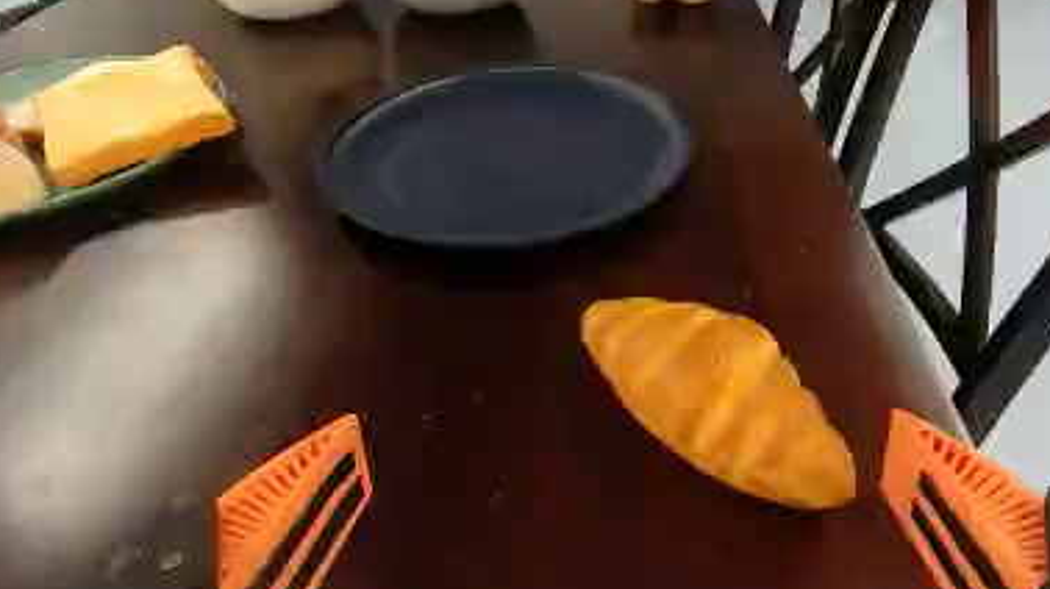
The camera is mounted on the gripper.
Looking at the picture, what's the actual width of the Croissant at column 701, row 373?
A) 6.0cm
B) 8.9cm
A
